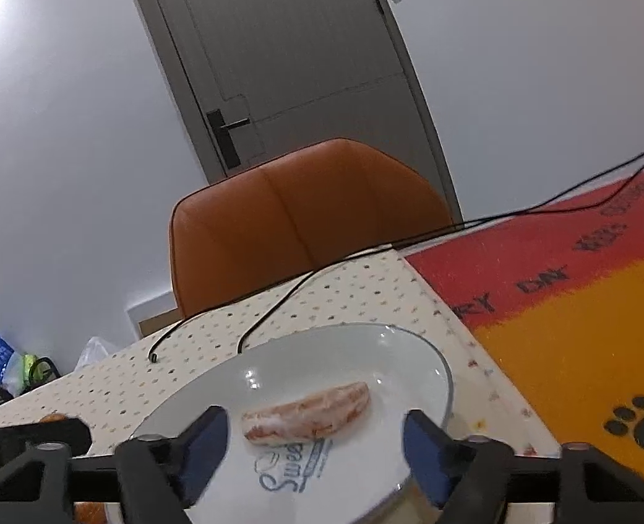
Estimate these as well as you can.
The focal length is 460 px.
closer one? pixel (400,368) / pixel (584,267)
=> pixel (400,368)
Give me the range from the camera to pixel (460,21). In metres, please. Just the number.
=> 1.16
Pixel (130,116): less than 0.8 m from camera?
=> nope
